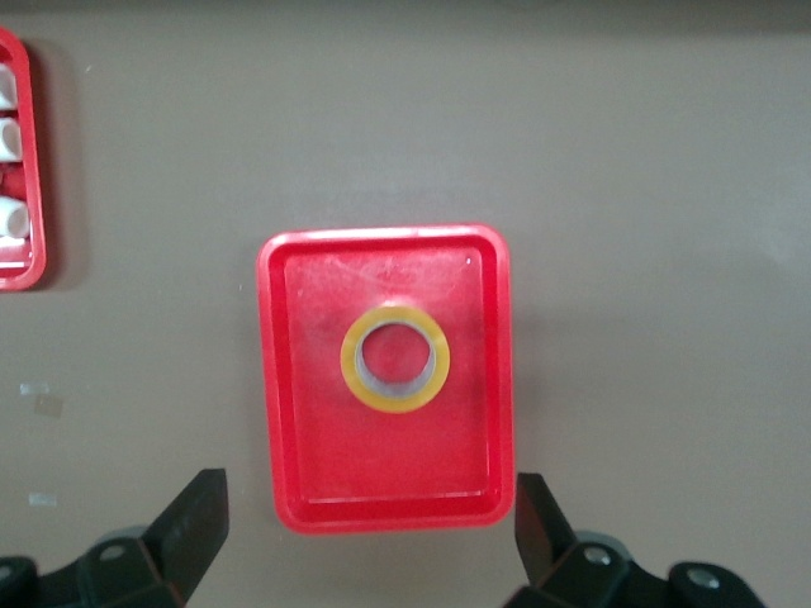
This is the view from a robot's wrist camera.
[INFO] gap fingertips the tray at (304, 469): 431mm
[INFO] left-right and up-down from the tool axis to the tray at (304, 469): 105mm to the left, then 173mm down
